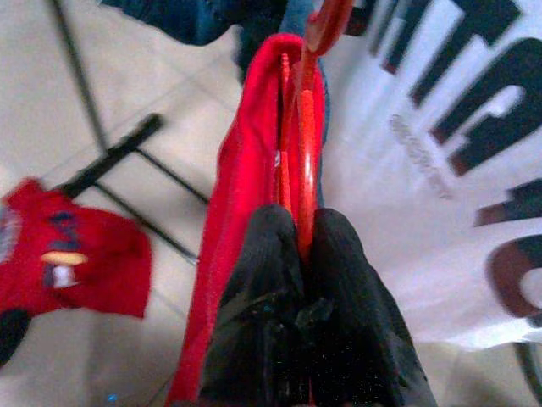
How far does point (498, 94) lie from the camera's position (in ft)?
0.754

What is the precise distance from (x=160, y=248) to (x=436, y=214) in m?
0.680

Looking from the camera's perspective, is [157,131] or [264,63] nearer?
[264,63]

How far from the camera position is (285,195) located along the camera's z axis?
0.405 ft

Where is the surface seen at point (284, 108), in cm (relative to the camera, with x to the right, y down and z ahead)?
(0.6, -3.5, 13.6)

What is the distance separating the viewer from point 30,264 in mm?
729

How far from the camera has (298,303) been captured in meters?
0.061

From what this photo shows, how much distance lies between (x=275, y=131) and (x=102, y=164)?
85.0 centimetres

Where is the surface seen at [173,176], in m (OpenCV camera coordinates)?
(-0.257, -0.052, 0.902)

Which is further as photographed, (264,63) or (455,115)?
(455,115)

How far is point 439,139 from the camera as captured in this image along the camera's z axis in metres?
0.283

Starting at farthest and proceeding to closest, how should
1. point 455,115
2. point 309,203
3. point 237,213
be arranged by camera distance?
1. point 455,115
2. point 237,213
3. point 309,203

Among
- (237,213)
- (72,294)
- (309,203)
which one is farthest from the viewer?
(72,294)

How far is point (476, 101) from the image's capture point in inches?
9.66

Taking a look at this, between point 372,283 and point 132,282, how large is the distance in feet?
2.617

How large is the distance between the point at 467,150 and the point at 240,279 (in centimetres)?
25.7

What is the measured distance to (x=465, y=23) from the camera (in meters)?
0.239

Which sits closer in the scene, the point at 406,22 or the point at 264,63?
the point at 264,63

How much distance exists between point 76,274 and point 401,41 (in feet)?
2.527

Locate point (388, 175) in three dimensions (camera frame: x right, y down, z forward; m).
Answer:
(0.119, -0.021, 0.341)

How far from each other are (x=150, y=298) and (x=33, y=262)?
259mm

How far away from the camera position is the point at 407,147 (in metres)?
0.315

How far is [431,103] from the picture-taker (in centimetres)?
28.1
